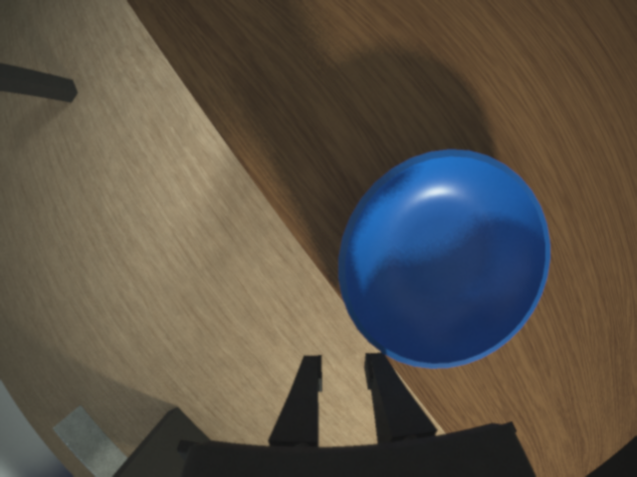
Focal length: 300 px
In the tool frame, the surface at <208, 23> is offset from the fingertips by three inches left, seven inches up and three inches forward.
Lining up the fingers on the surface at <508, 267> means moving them three inches right and two inches up.
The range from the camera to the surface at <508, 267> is five inches.
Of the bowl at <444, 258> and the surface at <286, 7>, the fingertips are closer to the bowl.
